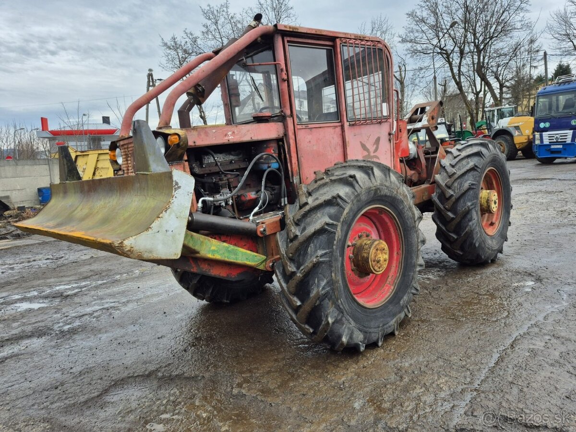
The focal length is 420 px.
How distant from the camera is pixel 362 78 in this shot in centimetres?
387

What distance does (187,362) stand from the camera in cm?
315

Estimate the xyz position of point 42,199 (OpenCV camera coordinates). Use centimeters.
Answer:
(-763, -50, 1296)

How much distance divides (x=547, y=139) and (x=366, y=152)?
1413cm

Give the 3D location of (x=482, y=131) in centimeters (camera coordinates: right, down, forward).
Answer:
(1047, -454, 2245)

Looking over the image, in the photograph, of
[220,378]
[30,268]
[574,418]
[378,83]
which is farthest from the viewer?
[30,268]

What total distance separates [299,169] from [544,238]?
401cm

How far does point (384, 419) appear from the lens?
2250 mm

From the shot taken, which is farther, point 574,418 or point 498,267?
point 498,267

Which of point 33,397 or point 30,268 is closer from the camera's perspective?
point 33,397

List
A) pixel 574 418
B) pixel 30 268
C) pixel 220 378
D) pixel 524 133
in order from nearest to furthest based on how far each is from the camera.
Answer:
pixel 574 418 → pixel 220 378 → pixel 30 268 → pixel 524 133

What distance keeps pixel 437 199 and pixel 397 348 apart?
1856 millimetres

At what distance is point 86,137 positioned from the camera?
2912 centimetres

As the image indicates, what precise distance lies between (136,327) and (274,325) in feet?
4.53

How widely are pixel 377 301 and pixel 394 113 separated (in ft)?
6.75

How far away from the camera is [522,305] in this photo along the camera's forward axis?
11.5 feet

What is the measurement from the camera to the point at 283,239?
109 inches

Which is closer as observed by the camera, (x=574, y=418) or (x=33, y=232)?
(x=574, y=418)

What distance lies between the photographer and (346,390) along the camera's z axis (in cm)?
255

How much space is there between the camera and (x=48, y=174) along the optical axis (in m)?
13.6

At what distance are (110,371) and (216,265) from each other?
3.83 ft

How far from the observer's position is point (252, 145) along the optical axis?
11.3 ft

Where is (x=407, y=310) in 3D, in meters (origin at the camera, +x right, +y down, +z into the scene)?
(0.93, 0.74, 3.25)
